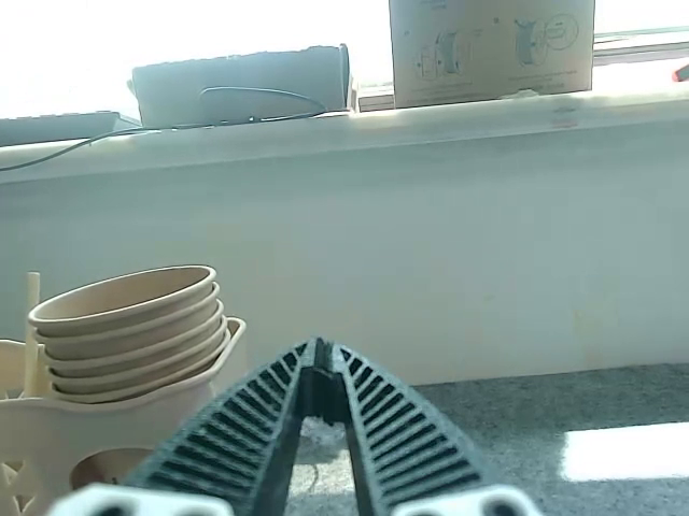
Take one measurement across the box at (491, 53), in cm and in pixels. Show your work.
True span ≈ 18.6 cm
Edge pixels: (393, 53), (591, 53)
Span in pixels = 591 − 393 = 198 px
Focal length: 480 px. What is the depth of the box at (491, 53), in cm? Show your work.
Depth = focal length × true span ÷ span in pixels = 480 × 18.6 ÷ 198 = 45.1 cm
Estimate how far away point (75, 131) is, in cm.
44.1
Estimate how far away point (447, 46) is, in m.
0.47
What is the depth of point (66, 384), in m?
0.19
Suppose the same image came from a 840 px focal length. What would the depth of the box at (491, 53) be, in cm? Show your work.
Depth = focal length × true span ÷ span in pixels = 840 × 18.6 ÷ 198 = 78.9 cm
